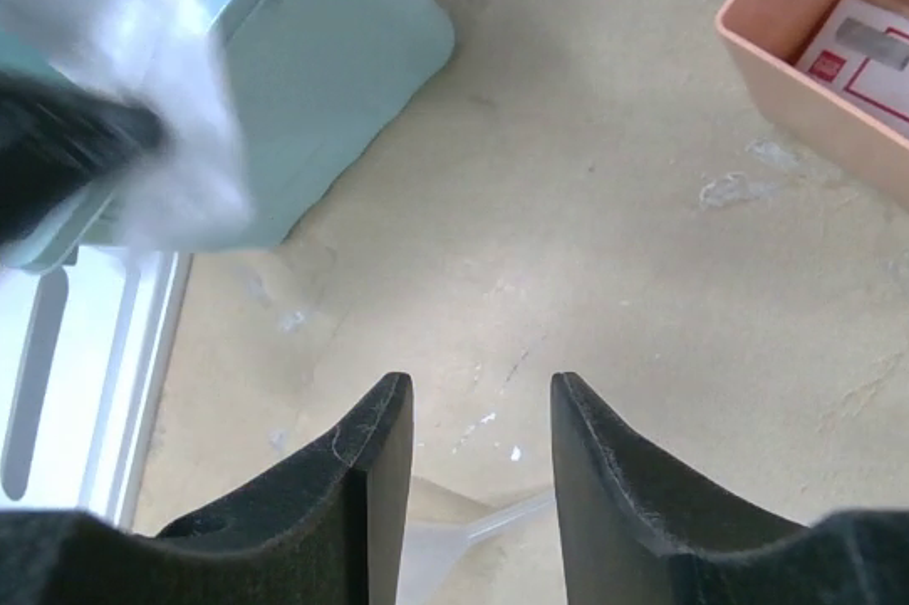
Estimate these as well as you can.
1. lateral delta fingertips to the teal bin @ (329, 19)
In millimeters, please. Number only. Positive means right.
-61
2. What depth would a depth sensor at the camera report for the teal bin @ (329, 19)? In millimeters, please. Number only.
288
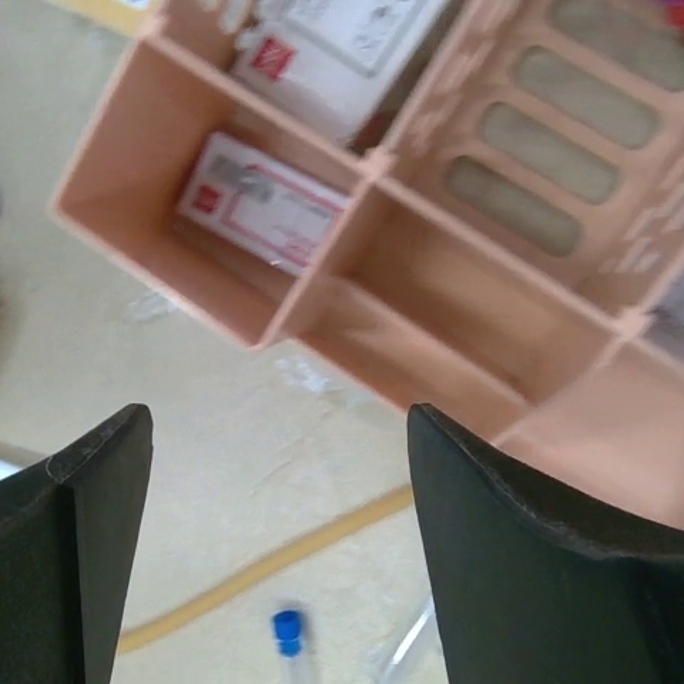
3. lateral delta fingertips to the amber rubber tubing @ (392, 502)
In millimeters, please. Number only. Use signs: + is right.
+49
4. What depth would a depth sensor at the camera report for the amber rubber tubing @ (392, 502)? In millimeters, please. Number only.
271
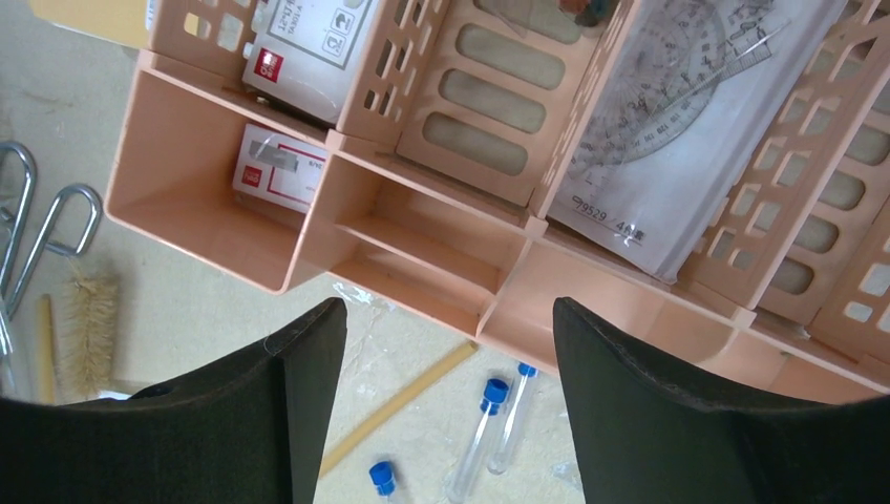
5. lateral delta fingertips to the brush @ (87, 336)
In millimeters, please. Number only. Count right as positive.
-227
6. What depth would a depth sensor at the camera report for the brush @ (87, 336)? In millimeters, please. Number only.
282
